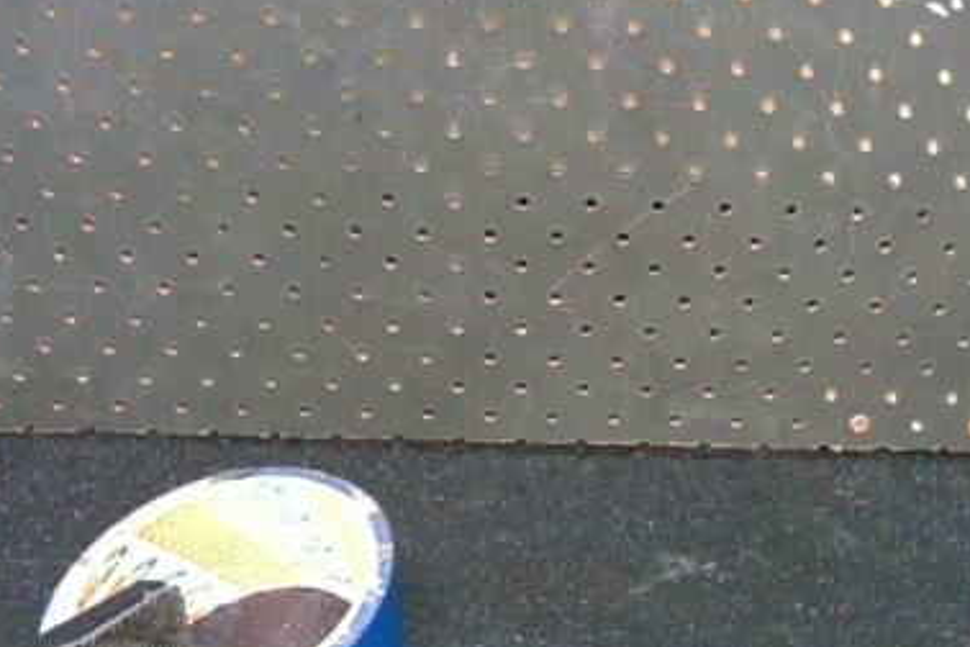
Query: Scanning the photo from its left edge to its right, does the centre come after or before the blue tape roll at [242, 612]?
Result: After.
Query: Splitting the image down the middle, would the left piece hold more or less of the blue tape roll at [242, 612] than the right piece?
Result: More.
